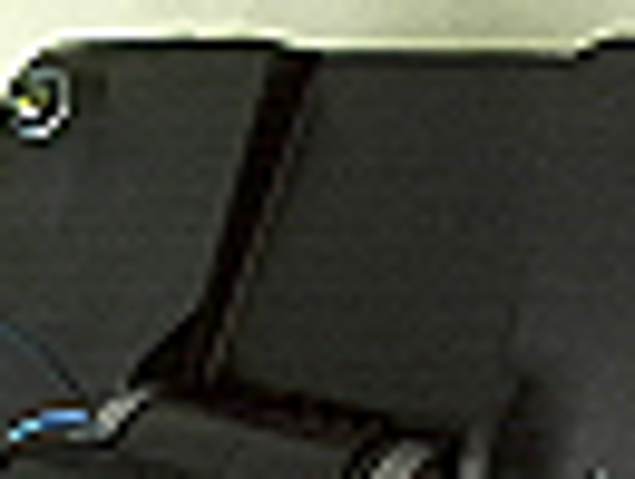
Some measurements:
- Can you tell how far point x=258, y=347 is from the camera?
- 540 millimeters
- Distance of point x=581, y=249 from the lens?
- 436 millimeters
- Determine whether point x=34, y=268 is positioned at a distance of less than 1000 millimeters from the camera. Return a boolean.
- true
- Is point x=102, y=464 in front of point x=503, y=278, as seen from the camera? Return a boolean.
- true
- Estimate the camera's range to point x=161, y=151.
- 587 millimeters
- depth of point x=180, y=307
- 536 millimeters
- How far does point x=581, y=249 sit from point x=180, y=307?
- 239 millimeters
